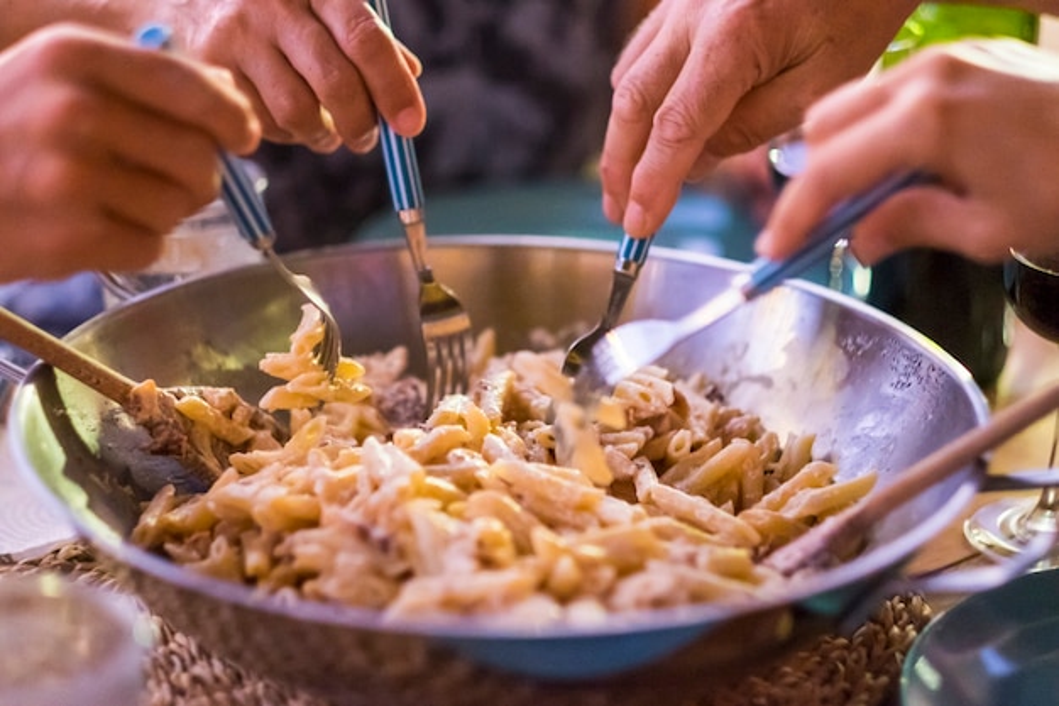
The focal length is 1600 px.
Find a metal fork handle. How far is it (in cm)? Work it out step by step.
Pixel: (828, 234)
Opposite edges: (743, 293), (921, 171)
Size in pixels = sqrt((921 - 743)**2 + (293 - 171)**2) = 216 px
Real size ~ 8.4 cm
Depth = focal length * real size / size in pixels = 1600 * 8.4 / 216 = 62.2 cm
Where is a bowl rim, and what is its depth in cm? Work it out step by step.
Pixel: (488, 627)
Opposite edges: (41, 491), (975, 485)
Size in pixels = sqrt((975 - 41)**2 + (491 - 485)**2) = 934 px
Real size ~ 33.7 cm
Depth = focal length * real size / size in pixels = 1600 * 33.7 / 934 = 57.7 cm
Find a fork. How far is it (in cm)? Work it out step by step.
Pixel: (740, 290)
Opposite edges: (574, 388), (926, 175)
Size in pixels = sqrt((926 - 574)**2 + (388 - 175)**2) = 411 px
Real size ~ 17.8 cm
Depth = focal length * real size / size in pixels = 1600 * 17.8 / 411 = 69.3 cm
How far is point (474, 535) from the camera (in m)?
0.627
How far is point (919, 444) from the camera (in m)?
0.730
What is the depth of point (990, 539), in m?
0.803
